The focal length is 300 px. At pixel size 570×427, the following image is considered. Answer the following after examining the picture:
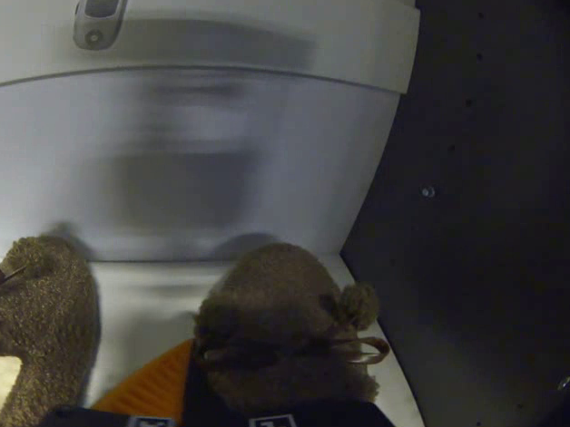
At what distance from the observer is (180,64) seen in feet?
0.418

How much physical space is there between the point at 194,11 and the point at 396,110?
137 millimetres

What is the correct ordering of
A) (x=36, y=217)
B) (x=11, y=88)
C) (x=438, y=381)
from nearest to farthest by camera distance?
(x=11, y=88) → (x=438, y=381) → (x=36, y=217)

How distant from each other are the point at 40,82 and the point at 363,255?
0.248 m

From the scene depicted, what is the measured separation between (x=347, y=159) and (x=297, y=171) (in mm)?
36

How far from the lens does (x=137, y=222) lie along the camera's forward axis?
0.183 m

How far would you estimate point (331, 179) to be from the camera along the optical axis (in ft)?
0.665

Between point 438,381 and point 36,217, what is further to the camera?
point 36,217

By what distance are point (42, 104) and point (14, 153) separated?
4.3 centimetres

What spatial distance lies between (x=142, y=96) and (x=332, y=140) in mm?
117

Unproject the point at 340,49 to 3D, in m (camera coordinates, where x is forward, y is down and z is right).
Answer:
(0.145, -0.106, 0.037)

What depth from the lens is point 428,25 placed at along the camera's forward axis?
0.125 m

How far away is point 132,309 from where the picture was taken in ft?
0.567

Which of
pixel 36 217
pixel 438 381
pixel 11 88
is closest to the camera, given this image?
pixel 11 88

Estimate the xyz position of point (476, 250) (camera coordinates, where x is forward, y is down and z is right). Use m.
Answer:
(0.123, 0.020, 0.096)

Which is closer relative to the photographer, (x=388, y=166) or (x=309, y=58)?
(x=309, y=58)

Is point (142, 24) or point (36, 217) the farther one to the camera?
point (36, 217)

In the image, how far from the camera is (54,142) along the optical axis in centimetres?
12.9

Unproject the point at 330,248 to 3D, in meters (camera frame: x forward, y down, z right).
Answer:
(0.250, 0.034, 0.040)

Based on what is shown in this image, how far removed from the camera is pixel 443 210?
0.145 metres

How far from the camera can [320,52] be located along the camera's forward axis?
0.144 m

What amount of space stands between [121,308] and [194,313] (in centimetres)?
5.2

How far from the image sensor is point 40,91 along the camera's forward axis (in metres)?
0.107
